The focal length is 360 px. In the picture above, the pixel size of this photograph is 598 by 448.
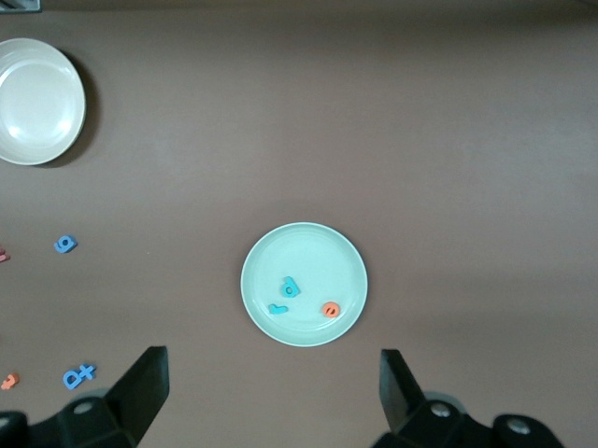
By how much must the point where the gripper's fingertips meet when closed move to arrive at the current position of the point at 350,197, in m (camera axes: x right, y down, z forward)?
(0.089, -0.104, 0.412)

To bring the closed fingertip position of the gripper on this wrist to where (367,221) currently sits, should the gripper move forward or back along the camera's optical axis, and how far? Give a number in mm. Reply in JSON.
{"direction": "forward", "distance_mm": 413}

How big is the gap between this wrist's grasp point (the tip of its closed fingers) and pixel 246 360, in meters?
0.484

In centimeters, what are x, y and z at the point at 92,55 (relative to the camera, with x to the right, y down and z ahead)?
(-34.7, -28.2, 59.3)

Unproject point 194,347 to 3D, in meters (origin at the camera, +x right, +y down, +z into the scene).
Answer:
(-0.182, 0.209, 0.615)

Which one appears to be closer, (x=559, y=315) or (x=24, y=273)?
(x=559, y=315)

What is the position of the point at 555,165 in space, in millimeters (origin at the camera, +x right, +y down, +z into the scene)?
(389, -92, 549)

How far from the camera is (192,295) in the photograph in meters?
0.609

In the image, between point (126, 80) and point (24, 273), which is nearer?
point (126, 80)

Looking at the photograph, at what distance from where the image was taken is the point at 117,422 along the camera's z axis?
108mm

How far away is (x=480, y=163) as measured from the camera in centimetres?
55.7

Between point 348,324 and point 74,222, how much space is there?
1.621ft

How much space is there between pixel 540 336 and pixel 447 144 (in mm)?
339

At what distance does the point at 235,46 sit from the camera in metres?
0.573

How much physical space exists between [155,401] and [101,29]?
0.656 meters

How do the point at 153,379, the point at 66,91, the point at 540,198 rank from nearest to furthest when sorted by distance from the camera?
the point at 153,379 < the point at 540,198 < the point at 66,91

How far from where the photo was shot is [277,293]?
1.941 ft

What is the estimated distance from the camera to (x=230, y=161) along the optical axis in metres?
0.587

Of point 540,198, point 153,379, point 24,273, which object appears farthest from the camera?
point 24,273

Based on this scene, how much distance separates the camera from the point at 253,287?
0.587m

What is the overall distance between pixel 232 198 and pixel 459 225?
1.196 feet

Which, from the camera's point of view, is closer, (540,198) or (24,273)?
(540,198)

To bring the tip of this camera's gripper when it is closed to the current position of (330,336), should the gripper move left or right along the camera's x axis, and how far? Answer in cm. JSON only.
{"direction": "right", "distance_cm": 5.7}

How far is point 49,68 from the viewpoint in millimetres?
589

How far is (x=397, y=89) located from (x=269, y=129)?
0.209m

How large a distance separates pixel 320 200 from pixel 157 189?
272 millimetres

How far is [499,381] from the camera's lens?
0.577 meters
